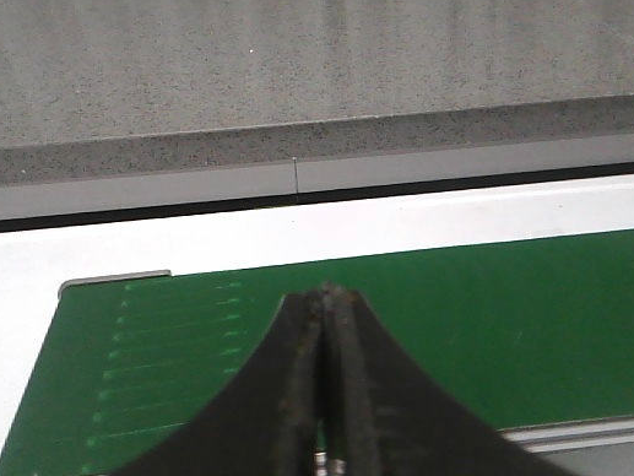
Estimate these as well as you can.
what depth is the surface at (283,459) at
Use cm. About 6.5 cm
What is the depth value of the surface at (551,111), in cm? About 56.7 cm
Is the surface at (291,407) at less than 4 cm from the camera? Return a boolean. False
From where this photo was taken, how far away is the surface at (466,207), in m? About 0.598 m
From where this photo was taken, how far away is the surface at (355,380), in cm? About 8.3 cm
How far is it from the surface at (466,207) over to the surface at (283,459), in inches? About 22.0 in
